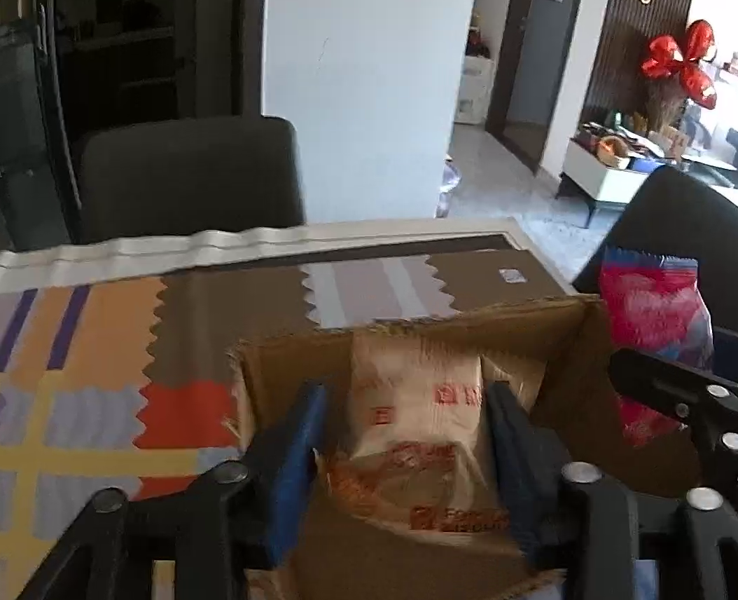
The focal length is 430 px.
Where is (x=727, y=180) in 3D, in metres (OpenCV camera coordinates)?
(2.541, -0.835, 2.187)

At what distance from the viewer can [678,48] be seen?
1.70 meters

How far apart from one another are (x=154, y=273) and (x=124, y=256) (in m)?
0.07

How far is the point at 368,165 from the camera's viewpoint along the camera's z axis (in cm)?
134.8

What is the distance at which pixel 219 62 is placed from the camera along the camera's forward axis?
117.5 cm

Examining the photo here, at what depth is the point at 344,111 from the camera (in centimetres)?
121.1

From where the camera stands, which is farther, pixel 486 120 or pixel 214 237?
pixel 486 120

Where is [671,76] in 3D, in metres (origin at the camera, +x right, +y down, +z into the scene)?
(1.753, -1.312, 1.809)

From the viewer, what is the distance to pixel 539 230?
214.2cm

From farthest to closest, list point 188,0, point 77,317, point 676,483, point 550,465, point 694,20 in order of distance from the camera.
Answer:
point 694,20, point 188,0, point 77,317, point 676,483, point 550,465

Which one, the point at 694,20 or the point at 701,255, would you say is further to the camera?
the point at 694,20

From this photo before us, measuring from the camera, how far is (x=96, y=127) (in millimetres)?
2659

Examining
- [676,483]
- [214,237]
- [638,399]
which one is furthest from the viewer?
[214,237]

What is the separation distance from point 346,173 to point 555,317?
118.3 cm

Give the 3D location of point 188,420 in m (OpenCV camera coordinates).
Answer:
(-0.156, 0.104, 0.338)

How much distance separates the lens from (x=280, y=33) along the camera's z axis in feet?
3.33

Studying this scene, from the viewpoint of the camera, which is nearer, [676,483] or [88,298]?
[676,483]

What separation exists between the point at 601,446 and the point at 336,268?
1.171 feet

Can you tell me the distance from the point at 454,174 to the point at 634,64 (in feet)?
4.55

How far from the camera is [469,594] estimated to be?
0.24m

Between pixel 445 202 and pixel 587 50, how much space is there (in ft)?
4.24

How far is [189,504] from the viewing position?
0.07m

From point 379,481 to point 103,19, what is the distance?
12.661ft
